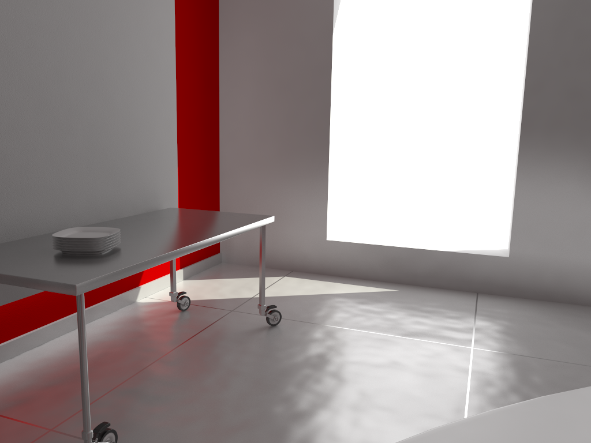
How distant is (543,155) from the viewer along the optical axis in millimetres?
3574

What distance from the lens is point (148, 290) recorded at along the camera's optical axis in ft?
11.9

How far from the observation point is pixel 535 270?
12.2 ft

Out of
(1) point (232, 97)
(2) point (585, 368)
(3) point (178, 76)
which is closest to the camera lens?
(2) point (585, 368)

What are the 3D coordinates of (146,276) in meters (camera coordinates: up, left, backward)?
(-0.39, 1.06, -3.63)

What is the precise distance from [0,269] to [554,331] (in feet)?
9.74

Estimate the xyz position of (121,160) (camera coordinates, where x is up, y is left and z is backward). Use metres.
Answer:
(0.34, 0.97, -2.85)

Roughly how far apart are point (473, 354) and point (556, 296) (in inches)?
51.3

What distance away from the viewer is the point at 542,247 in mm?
3663

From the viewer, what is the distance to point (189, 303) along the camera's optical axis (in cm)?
338

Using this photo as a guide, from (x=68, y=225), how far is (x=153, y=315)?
964 millimetres

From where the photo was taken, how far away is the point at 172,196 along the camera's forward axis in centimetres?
334

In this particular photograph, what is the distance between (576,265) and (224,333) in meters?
2.49

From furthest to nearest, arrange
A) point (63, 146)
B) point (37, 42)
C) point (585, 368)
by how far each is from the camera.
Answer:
1. point (585, 368)
2. point (63, 146)
3. point (37, 42)

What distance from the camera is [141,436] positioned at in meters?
1.96

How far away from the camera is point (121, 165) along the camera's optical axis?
2.85 metres

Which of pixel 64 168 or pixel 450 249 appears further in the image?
pixel 450 249

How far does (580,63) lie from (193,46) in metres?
2.77

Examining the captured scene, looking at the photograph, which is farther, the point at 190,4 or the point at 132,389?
the point at 190,4

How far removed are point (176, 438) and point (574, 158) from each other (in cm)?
310

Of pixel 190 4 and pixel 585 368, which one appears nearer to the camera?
pixel 585 368

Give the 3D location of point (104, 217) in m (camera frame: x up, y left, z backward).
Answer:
(0.02, 1.03, -2.76)

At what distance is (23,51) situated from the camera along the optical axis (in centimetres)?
221
